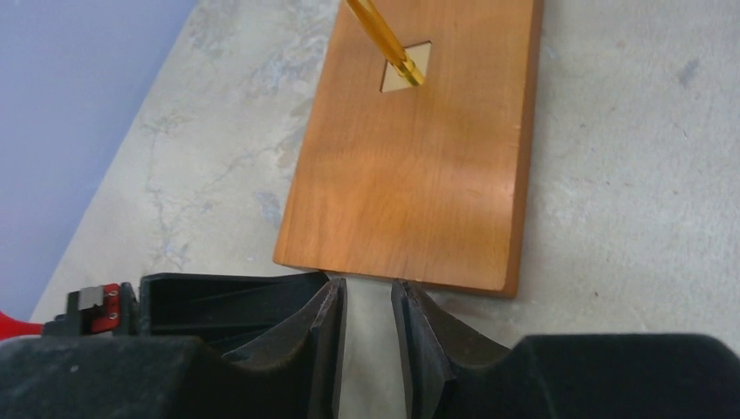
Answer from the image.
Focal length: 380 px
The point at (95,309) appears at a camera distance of 12.8 cm.
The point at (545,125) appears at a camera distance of 16.6 cm.
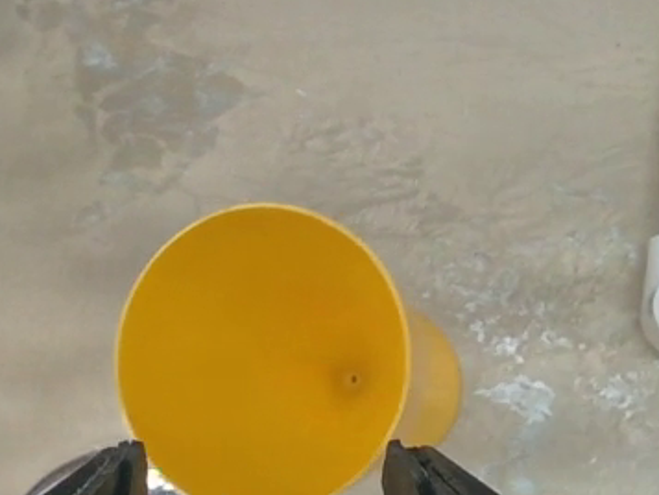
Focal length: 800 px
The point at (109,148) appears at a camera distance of 42.5 cm.
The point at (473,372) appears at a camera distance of 35.6 cm.
